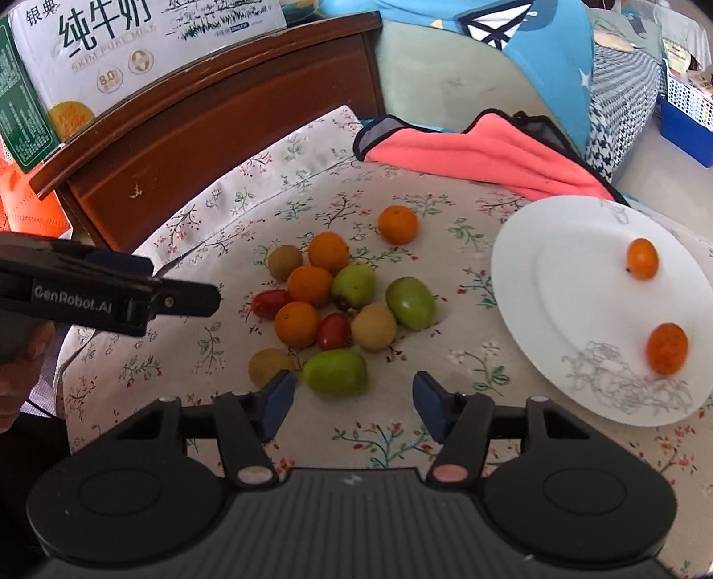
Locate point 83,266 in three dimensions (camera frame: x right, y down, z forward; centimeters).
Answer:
(-11.8, -1.5, 11.1)

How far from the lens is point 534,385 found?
163 millimetres

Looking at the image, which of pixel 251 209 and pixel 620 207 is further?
pixel 251 209

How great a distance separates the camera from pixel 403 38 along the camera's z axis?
1.163ft

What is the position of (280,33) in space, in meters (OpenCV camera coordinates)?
(-0.082, -0.313, 0.291)

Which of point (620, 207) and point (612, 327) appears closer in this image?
point (612, 327)

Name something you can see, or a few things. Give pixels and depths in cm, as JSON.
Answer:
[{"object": "white plate", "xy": [579, 312], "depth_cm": 18.2}, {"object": "pink towel", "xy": [481, 156], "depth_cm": 29.3}, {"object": "flowered cloth", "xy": [312, 187], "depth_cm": 35.7}, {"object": "milk carton", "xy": [134, 54], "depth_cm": 22.8}]

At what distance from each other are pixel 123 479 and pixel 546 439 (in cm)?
9.0

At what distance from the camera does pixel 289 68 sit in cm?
33.9

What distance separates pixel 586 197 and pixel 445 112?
0.827 feet

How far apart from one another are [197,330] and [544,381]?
0.252 m

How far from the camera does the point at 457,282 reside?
0.226 m

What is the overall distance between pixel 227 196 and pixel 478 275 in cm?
28.4

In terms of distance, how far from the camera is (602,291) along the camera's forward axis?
18.7 centimetres

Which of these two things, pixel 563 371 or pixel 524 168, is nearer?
pixel 563 371

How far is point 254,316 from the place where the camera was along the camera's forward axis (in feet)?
0.806

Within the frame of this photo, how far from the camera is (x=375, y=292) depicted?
0.234m

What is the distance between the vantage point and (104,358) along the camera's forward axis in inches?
10.12
